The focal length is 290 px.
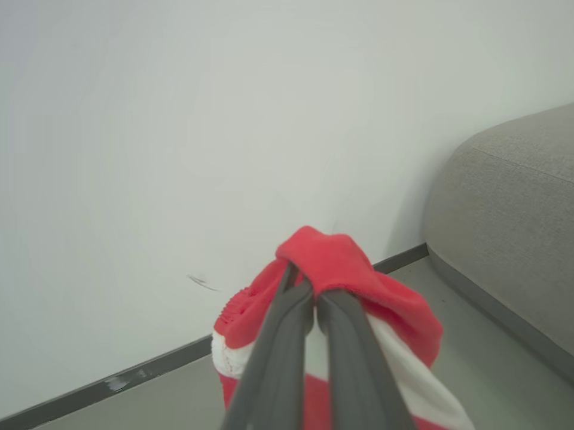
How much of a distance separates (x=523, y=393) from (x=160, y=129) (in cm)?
64.8

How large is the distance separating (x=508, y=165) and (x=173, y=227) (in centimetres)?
49.0

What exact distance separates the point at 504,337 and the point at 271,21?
0.633m

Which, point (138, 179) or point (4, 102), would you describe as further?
point (138, 179)

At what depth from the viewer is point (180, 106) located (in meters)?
0.354

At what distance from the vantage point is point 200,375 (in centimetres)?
54.8

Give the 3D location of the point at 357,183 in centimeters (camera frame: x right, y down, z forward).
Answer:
(12.4, -5.4, 50.3)

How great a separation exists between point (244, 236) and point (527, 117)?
551mm

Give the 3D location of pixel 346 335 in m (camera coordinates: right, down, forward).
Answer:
(0.014, 0.028, 0.066)

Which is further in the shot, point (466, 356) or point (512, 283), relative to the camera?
point (466, 356)

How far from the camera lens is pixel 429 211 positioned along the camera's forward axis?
0.551 metres

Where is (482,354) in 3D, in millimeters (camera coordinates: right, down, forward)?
(342, 247, 477)

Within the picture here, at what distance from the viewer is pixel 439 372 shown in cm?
46.9

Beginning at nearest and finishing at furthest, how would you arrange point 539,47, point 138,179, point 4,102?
point 4,102 → point 138,179 → point 539,47

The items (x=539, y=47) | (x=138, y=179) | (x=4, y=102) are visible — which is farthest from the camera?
(x=539, y=47)

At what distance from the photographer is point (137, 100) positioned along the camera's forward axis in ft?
1.105

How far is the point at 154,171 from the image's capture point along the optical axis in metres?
0.383

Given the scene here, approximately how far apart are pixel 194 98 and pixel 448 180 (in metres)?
0.421

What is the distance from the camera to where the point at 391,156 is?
497 millimetres

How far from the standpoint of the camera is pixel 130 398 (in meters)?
0.536

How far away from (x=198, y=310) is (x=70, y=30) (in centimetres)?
42.3

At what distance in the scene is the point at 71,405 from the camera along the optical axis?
0.524 meters

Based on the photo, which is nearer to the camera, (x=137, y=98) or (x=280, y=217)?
(x=137, y=98)
